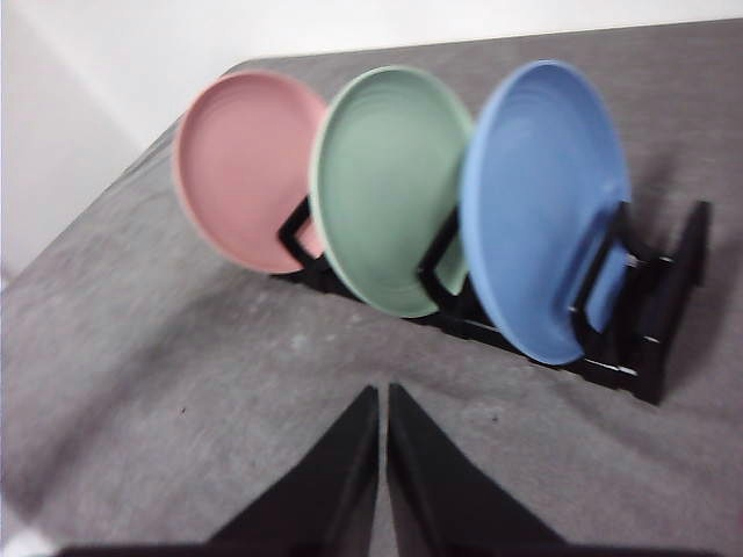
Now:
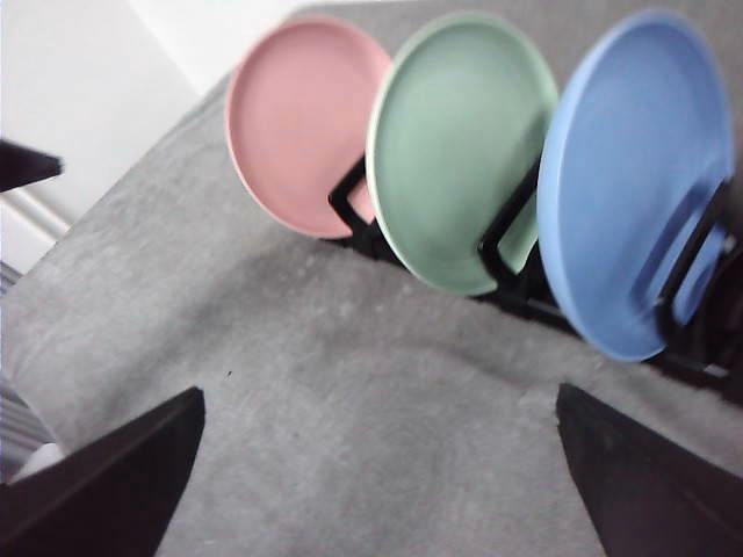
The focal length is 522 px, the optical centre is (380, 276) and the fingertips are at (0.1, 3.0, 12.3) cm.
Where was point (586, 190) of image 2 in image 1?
[505, 215]
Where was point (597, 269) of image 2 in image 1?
[520, 285]
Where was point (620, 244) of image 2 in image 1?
[539, 262]
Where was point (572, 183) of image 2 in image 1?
[493, 208]
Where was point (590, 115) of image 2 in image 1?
[502, 148]
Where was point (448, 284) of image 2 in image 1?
[393, 308]
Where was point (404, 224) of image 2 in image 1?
[351, 253]
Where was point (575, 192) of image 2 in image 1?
[495, 215]
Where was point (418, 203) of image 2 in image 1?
[361, 234]
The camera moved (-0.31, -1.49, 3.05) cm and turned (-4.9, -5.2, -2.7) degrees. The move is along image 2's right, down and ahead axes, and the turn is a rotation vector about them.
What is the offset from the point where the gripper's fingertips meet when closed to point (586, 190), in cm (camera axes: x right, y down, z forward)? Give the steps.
Same point in image 1: (505, 215)
Lens distortion: small
Without the rotation = (505, 215) rotated by (4.9, 5.2, 2.7) degrees = (562, 174)
Parallax in x = 562 - 586 = -24 px
Pixels from centre = 562 - 380 = 182 px
Depth = (focal length · move right - pixels from centre · move ahead) / parallax = (522 · (-0.31) - 182 · 3.05) / (-24) = (-161.82 - 555.1) / (-24) = -716.92 / (-24) = 29.9 cm
Right of the camera = (x - centre x) · depth / focal length = (586 - 380) · 29.9 / 522 = 11.8 cm
Down from the camera = (y - centre y) · depth / focal length = (190 - 276) · 29.9 / 522 = -4.9 cm
Offset = (right, down, depth) - fingertips = (11.8, -4.9, 29.9) - (0.1, 3.0, 12.3) = (11.7, -7.9, 17.6) cm
Is that point where the fingertips would close? no
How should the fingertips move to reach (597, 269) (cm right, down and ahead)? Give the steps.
Same point in image 1: (520, 285)
Lens distortion: small
Without the rotation = (520, 285) rotated by (4.9, 5.2, 2.7) degrees = (573, 248)
Parallax in x = 573 - 597 = -24 px
Pixels from centre = 573 - 380 = 193 px
Depth = (focal length · move right - pixels from centre · move ahead) / parallax = (522 · (-0.31) - 193 · 3.05) / (-24) = (-161.82 - 588.65) / (-24) = -750.47 / (-24) = 31.3 cm
Right of the camera = (x - centre x) · depth / focal length = (597 - 380) · 31.3 / 522 = 13.0 cm
Down from the camera = (y - centre y) · depth / focal length = (269 - 276) · 31.3 / 522 = -0.4 cm
Offset = (right, down, depth) - fingertips = (13.0, -0.4, 31.3) - (0.1, 3.0, 12.3) = (12.9, -3.4, 19.0) cm
Is that point where the fingertips would close? no
